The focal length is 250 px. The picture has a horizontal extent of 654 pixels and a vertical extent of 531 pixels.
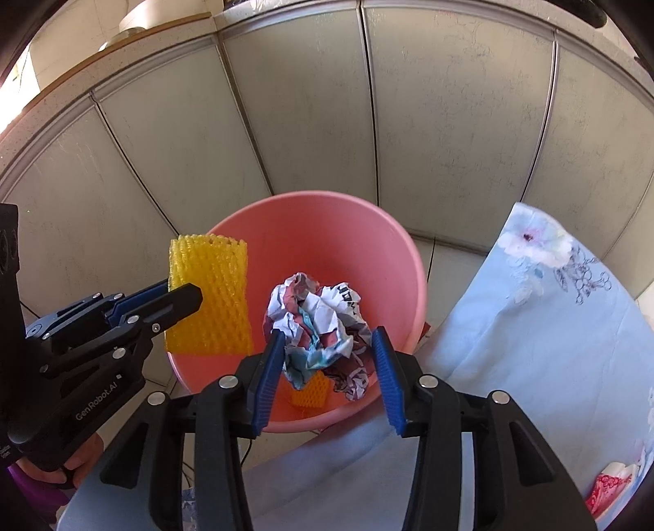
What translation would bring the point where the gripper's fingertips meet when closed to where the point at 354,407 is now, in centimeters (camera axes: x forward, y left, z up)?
(0.2, -1.4, -4.5)

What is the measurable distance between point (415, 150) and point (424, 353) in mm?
529

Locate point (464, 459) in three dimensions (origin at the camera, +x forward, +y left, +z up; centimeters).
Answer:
(10.6, -8.6, -11.9)

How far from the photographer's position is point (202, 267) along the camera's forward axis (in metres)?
0.144

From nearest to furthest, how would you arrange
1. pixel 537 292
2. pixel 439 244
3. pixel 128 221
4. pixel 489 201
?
pixel 537 292 < pixel 128 221 < pixel 489 201 < pixel 439 244

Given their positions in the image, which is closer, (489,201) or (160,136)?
(160,136)

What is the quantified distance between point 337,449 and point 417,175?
62.2 cm

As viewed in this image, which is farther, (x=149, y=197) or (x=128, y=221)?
(x=149, y=197)

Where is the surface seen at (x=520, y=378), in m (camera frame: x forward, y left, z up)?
(0.126, -0.135, -0.077)

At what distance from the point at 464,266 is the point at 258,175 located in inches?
28.47

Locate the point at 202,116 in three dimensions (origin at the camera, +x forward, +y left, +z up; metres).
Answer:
(0.487, 0.312, 0.384)

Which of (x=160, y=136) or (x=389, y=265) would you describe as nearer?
(x=389, y=265)

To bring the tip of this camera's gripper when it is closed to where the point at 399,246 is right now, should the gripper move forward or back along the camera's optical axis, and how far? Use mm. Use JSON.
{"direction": "forward", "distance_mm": 74}

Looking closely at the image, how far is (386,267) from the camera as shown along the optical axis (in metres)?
0.236

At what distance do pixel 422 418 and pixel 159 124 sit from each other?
626mm

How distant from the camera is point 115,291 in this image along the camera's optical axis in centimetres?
39.6

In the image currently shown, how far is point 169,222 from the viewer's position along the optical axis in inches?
19.76

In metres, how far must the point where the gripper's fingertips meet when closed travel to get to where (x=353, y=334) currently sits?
0.017

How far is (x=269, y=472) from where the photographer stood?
0.393 feet

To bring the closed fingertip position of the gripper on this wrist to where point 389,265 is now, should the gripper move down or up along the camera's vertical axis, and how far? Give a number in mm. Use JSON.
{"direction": "up", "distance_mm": 40}

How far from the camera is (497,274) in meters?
0.173

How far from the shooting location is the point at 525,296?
0.150 meters

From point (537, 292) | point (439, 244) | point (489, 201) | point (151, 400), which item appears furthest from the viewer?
point (439, 244)

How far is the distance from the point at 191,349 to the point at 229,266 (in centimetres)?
6.0

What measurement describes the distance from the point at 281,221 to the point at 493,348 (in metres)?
0.239

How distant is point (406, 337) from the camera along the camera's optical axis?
6.04 inches

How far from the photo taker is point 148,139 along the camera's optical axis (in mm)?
377
